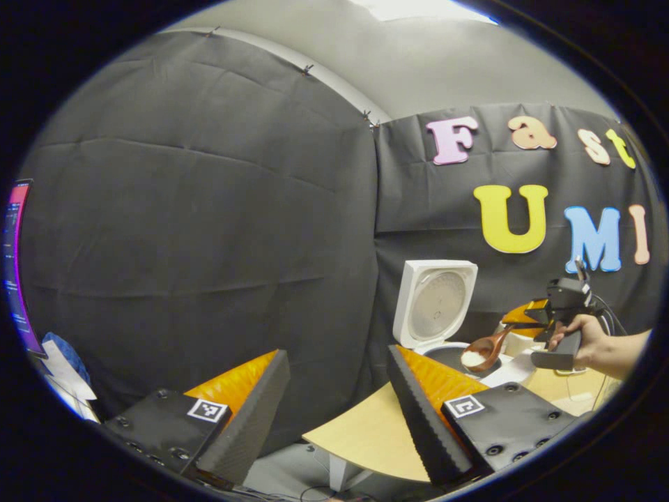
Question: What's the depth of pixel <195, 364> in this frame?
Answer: approx. 45.1 centimeters

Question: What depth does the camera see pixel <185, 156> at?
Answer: approx. 42.0 centimeters

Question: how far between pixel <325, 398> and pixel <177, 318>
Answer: approx. 82.3 centimeters

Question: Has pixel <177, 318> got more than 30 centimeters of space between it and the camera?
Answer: yes

